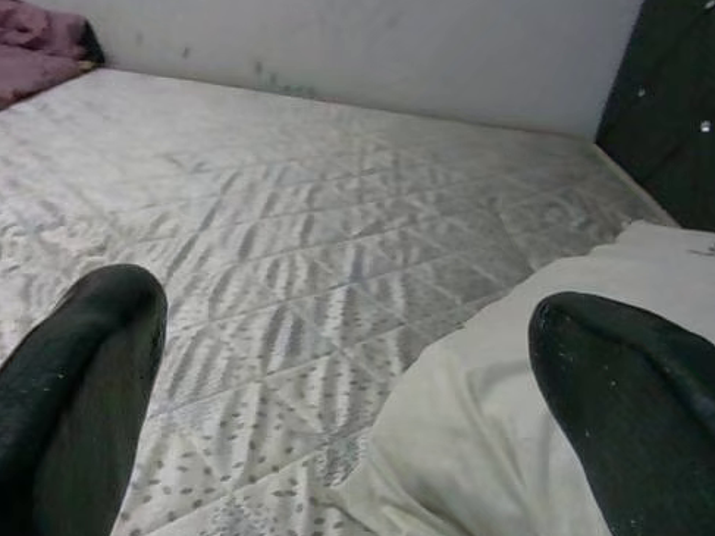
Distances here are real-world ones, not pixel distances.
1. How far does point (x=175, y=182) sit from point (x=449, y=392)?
63.0 cm
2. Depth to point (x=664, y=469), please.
7.3 cm
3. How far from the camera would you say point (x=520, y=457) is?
37.6 cm
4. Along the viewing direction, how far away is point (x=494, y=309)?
52.3 cm
